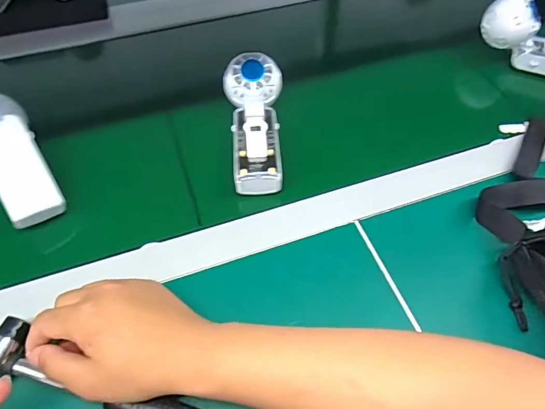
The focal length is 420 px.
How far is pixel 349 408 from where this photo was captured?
26.4 centimetres

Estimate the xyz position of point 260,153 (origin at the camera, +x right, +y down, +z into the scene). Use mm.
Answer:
(-12, -52, 420)

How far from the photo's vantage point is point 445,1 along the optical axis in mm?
1147

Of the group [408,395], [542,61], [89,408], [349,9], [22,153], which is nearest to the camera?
[408,395]

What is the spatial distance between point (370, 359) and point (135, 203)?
30.2cm

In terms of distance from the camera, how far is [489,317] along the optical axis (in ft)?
1.182

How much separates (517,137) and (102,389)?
1.562 ft

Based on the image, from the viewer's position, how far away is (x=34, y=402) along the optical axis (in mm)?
305

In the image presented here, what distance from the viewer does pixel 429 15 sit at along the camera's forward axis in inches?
43.91

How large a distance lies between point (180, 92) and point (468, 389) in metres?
0.835

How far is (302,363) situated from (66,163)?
30.9 cm

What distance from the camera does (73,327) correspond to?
0.279 meters

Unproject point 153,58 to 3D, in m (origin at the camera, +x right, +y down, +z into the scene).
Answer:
(-0.242, -0.295, 0.844)

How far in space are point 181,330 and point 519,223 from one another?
0.299 metres

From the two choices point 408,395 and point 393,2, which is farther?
point 393,2

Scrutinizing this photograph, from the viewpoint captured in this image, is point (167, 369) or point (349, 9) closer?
point (167, 369)

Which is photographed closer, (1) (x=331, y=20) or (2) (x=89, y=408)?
(2) (x=89, y=408)

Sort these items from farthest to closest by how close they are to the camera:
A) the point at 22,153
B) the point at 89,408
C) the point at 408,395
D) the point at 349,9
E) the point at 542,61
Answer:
the point at 349,9, the point at 542,61, the point at 22,153, the point at 89,408, the point at 408,395

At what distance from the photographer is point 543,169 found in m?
0.434

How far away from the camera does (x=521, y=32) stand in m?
0.501

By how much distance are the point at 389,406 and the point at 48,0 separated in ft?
2.231

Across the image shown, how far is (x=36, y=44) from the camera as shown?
641mm

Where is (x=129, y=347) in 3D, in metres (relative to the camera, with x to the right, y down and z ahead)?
(-0.095, 0.096, 0.278)
